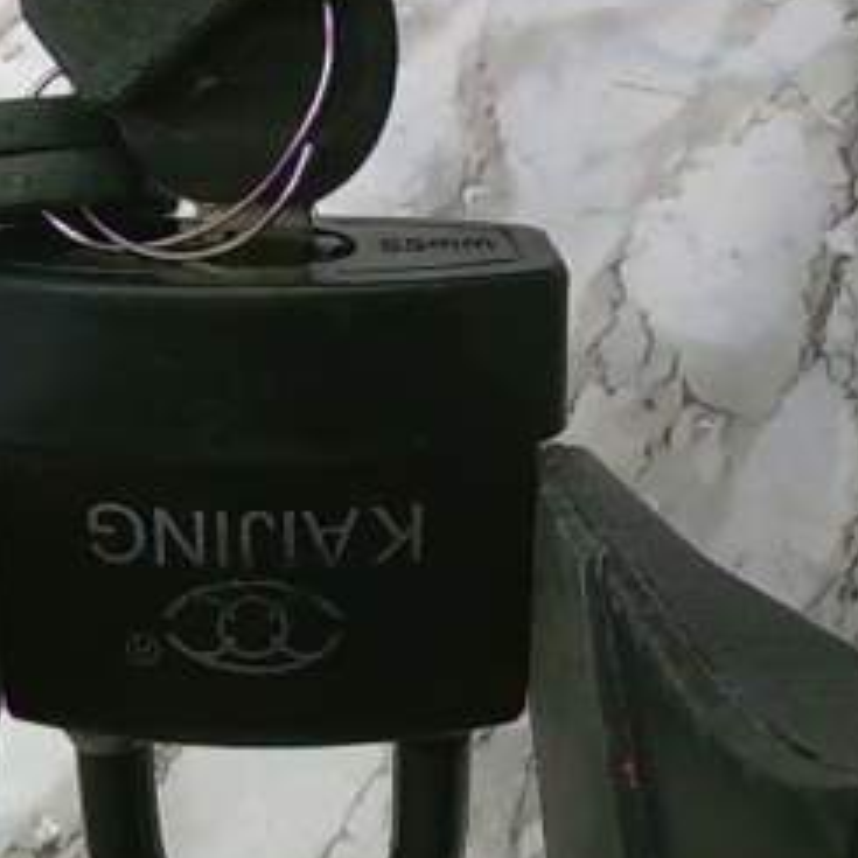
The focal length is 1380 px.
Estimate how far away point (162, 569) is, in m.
0.124
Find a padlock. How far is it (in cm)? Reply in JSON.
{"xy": [264, 478], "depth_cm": 12.1}
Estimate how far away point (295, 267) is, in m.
0.124
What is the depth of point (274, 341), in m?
0.118
